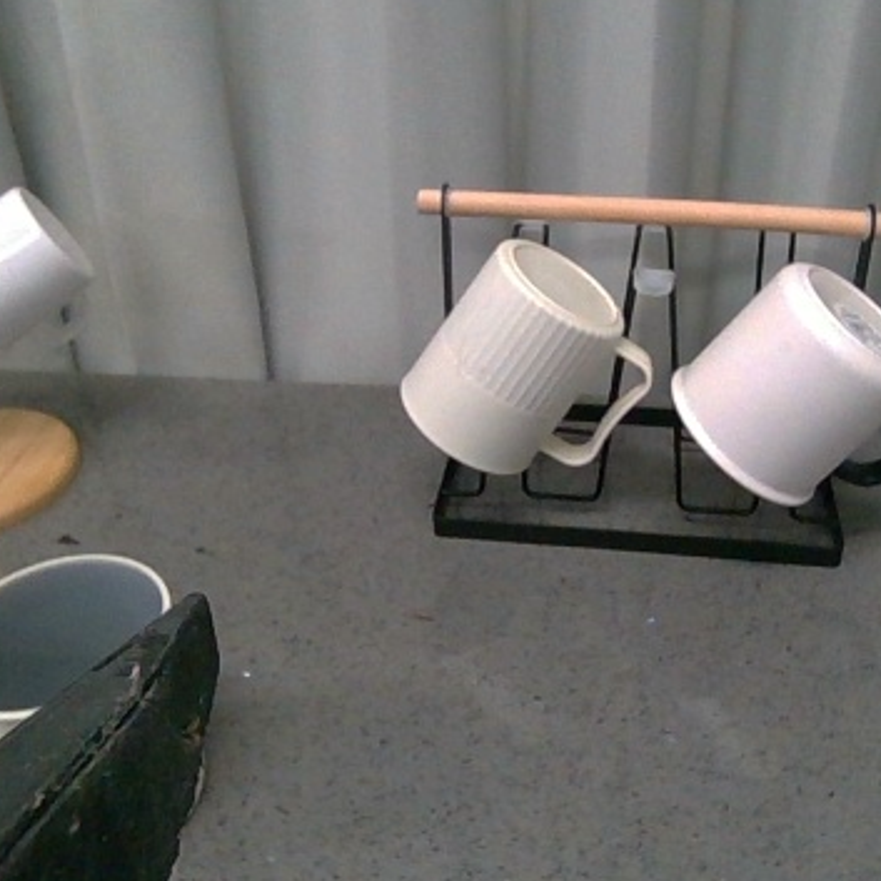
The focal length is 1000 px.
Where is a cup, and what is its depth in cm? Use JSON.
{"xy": [530, 338], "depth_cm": 46.9}
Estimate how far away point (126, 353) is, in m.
0.71
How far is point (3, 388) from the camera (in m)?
0.70
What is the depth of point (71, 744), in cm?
7.4
